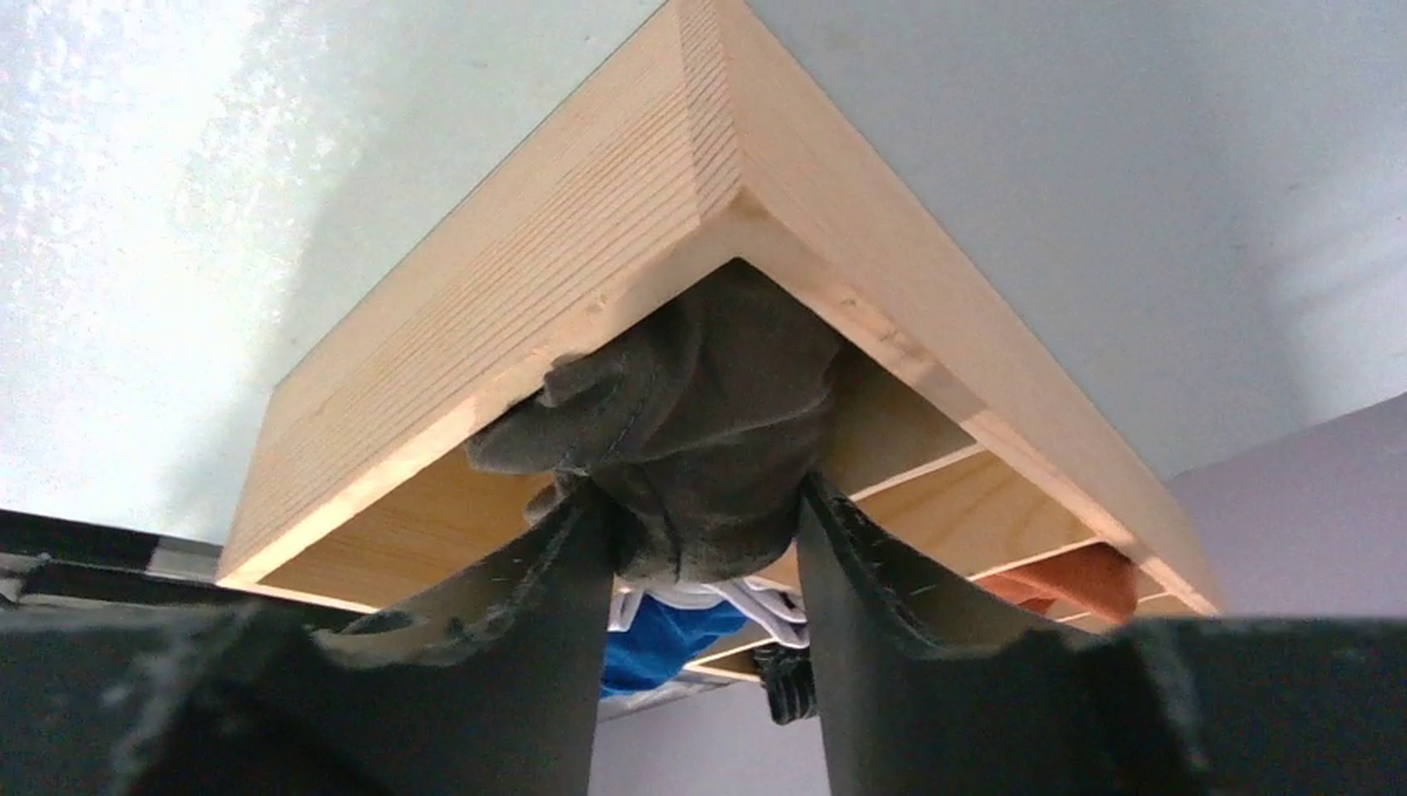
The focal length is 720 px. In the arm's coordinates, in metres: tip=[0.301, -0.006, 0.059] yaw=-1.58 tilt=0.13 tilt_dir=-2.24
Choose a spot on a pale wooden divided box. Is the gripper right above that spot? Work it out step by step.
Pale wooden divided box: at (696, 166)
Going straight down, the gripper lands at: (707, 483)
Error right in the image ≈ -0.001 m
Error up in the image ≈ 0.077 m
Image right, in the arm's axes = (cos(yaw), sin(yaw)) = (cos(-1.58), sin(-1.58)) = (-0.009, -1.000)
Image up, in the arm's axes = (-sin(yaw), cos(yaw)) = (1.000, -0.009)
Move = error right × image right + error up × image up = -0.001 × (-0.009, -1.000) + 0.077 × (1.000, -0.009) = (0.077, 0.000) m
Target = tip + move = (0.301, -0.006) + (0.077, 0.000) = (0.378, -0.006) m
Distance to move = √(0.077² + 0.000²) = 0.077 m
Lined up (within 0.02 m)? 0.077 ≥ 0.02, so no
